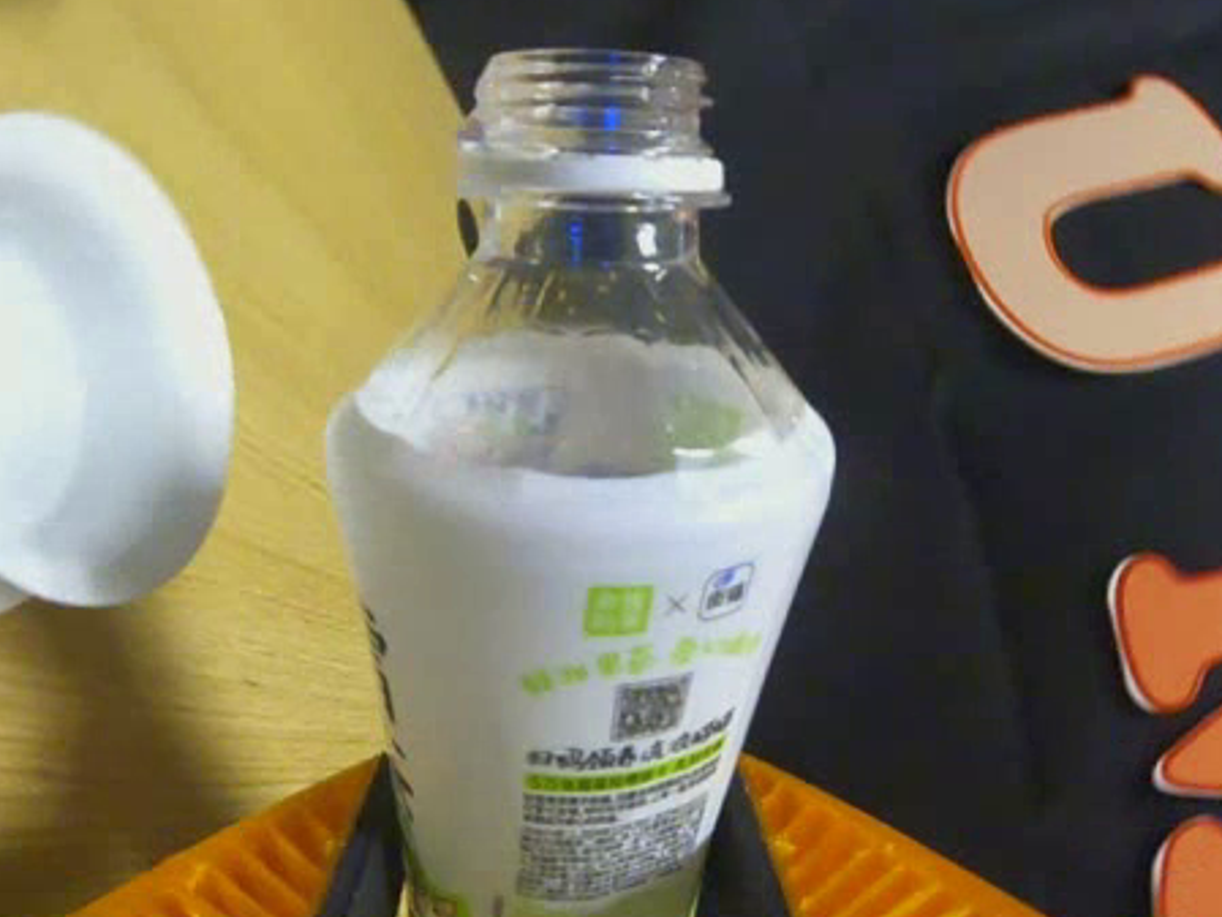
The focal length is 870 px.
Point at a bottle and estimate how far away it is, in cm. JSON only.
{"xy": [575, 442], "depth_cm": 8.2}
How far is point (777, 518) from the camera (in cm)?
8.5
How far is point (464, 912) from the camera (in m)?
0.107
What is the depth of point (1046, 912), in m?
0.371
